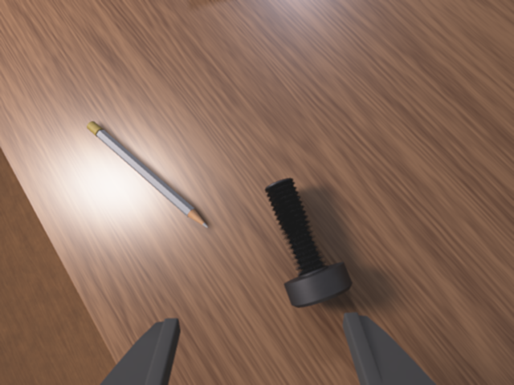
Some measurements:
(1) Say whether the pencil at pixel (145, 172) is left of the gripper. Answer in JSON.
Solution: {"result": true}
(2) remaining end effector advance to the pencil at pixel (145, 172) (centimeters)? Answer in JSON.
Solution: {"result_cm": 13.6}
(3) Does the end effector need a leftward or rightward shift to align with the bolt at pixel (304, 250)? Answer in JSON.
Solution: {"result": "right"}
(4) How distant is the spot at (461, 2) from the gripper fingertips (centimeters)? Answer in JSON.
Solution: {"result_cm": 23.2}
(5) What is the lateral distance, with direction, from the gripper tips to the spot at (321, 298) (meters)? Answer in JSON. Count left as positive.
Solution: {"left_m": -0.033}
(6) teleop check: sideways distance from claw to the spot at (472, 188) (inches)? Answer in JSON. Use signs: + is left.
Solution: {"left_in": -5.1}
